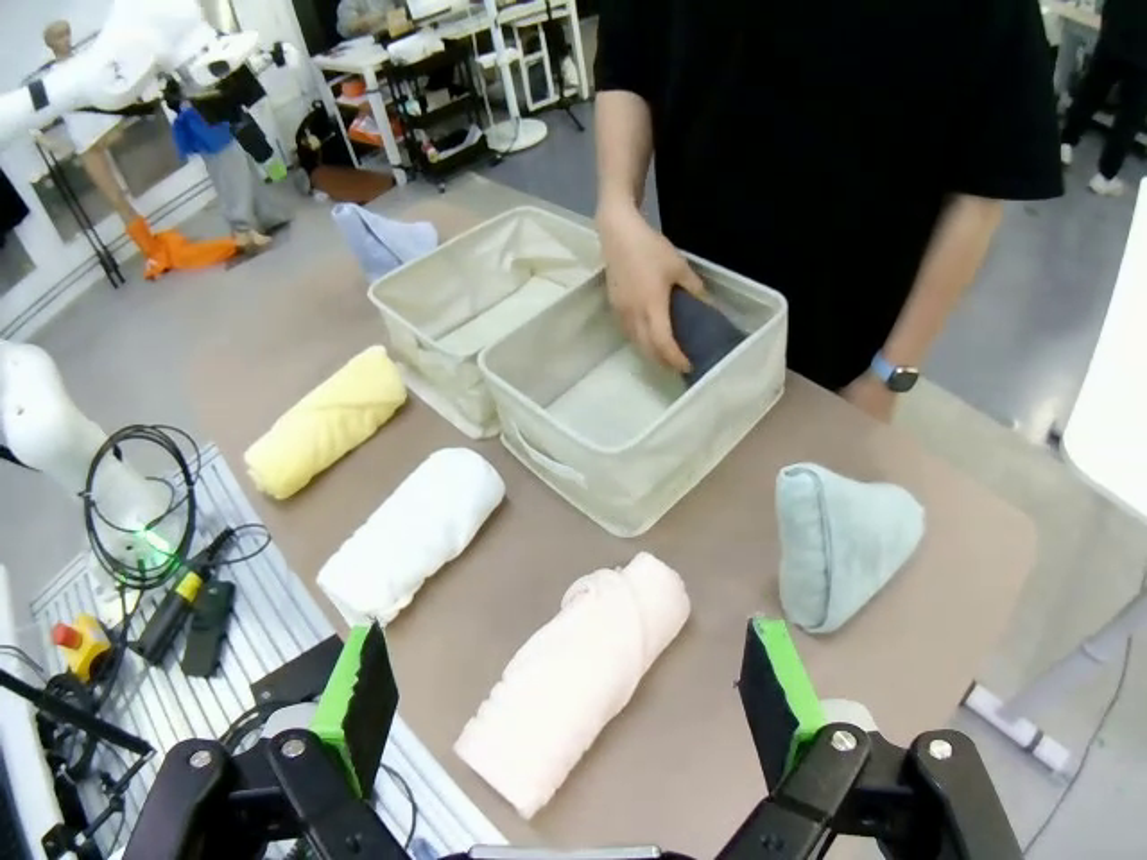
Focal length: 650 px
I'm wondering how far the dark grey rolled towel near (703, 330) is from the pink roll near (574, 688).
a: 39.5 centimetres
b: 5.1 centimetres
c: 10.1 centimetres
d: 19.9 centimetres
a
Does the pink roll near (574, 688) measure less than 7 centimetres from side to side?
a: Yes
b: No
b
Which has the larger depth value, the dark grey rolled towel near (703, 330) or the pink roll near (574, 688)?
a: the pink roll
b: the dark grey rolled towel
b
